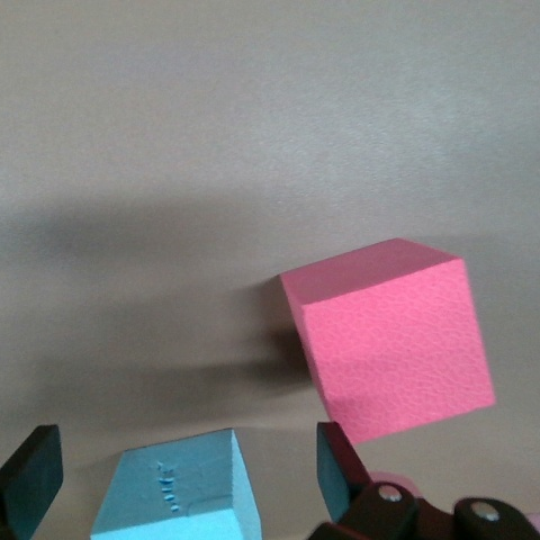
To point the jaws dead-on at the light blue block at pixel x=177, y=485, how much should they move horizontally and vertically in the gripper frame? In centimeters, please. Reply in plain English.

Move 0.8 cm to the left and 4.1 cm down.

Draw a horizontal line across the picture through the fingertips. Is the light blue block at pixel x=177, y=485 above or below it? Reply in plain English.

In the picture, the light blue block at pixel x=177, y=485 is below the fingertips.

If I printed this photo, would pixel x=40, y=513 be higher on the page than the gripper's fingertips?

No.

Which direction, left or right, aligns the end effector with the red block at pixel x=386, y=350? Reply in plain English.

Right.

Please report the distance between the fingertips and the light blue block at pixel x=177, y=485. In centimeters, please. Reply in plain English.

About 5.0 cm.

